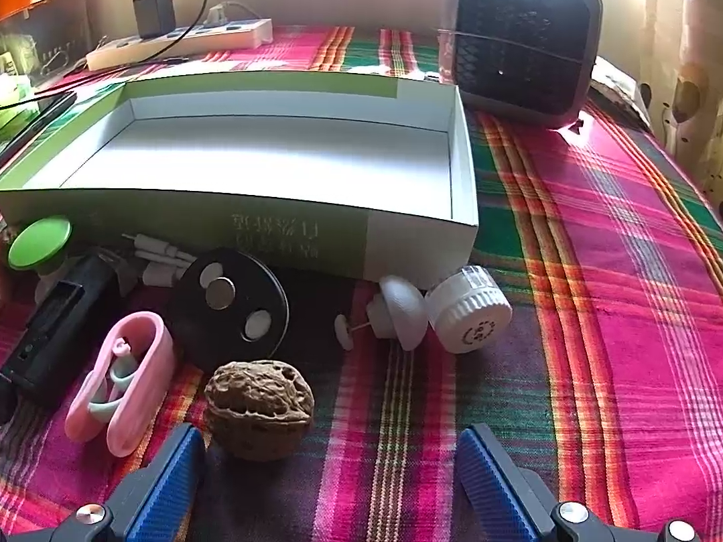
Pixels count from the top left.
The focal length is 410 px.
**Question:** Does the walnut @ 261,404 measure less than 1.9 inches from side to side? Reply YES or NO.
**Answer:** YES.

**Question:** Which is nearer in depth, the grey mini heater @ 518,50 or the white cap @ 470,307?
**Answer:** The white cap.

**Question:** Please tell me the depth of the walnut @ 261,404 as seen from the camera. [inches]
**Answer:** Approx. 4 inches.

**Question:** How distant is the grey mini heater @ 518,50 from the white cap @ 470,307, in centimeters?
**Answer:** Approx. 22 centimeters.

